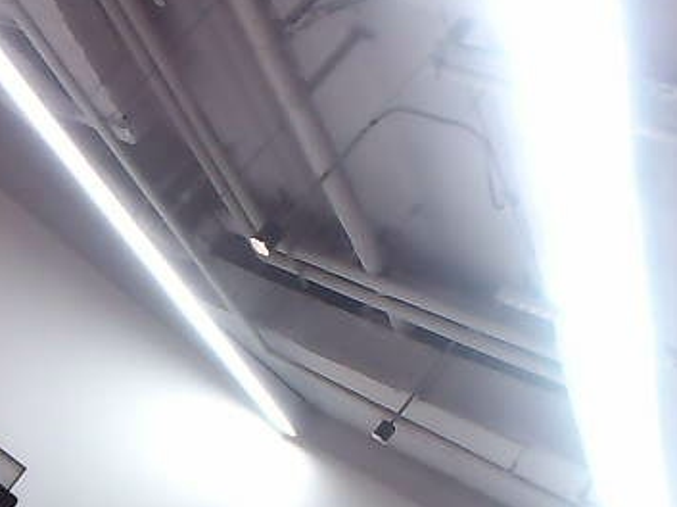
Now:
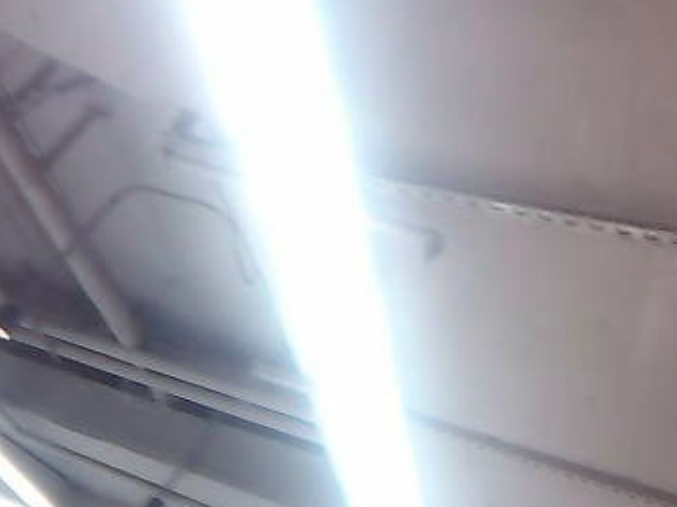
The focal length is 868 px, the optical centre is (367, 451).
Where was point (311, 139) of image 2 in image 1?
[593, 40]
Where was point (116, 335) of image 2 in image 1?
[361, 261]
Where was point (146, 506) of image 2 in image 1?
[379, 429]
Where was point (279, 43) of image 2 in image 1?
out of view
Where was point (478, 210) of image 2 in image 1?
out of view
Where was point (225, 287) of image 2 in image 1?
[473, 213]
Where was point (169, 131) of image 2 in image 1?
[444, 40]
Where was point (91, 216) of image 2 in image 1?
[348, 139]
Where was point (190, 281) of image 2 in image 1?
[439, 207]
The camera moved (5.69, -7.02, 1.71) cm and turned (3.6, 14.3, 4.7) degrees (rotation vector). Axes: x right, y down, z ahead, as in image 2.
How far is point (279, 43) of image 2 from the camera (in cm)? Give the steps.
In image 1: out of view, so can't triangulate
Estimated depth ~ 174.2 cm
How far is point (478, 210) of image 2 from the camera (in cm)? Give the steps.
In image 1: out of view, so can't triangulate
Estimated depth ~ 205.0 cm
